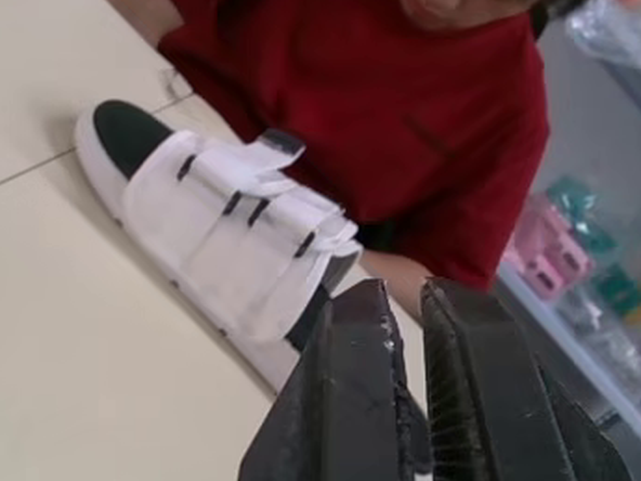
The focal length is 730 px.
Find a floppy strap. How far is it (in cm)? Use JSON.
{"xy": [238, 236], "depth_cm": 35.4}
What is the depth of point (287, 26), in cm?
79.5
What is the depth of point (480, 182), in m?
0.85
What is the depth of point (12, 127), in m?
0.35
